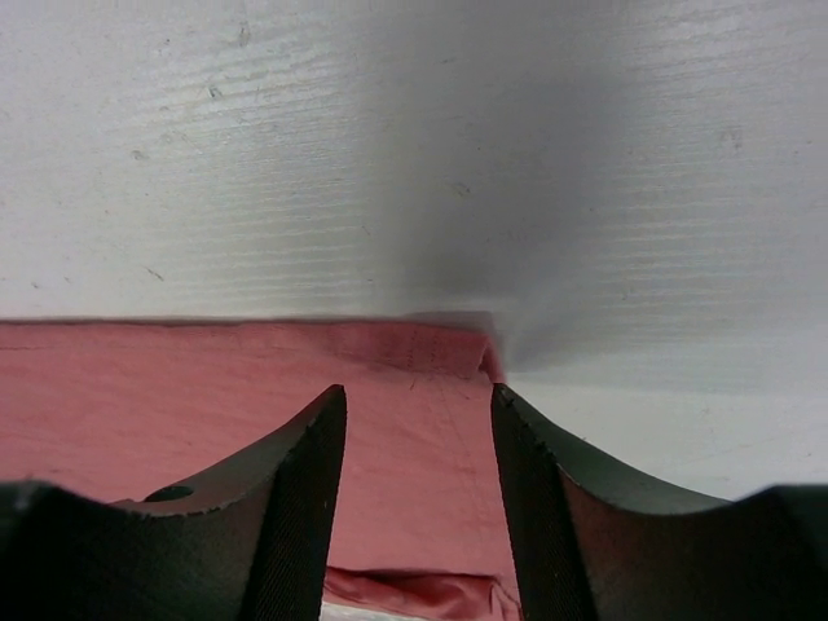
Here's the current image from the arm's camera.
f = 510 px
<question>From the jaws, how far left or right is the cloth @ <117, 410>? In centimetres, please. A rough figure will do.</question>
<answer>left by 13 centimetres</answer>
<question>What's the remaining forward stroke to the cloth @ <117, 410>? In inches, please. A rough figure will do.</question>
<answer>approx. 1 inch</answer>
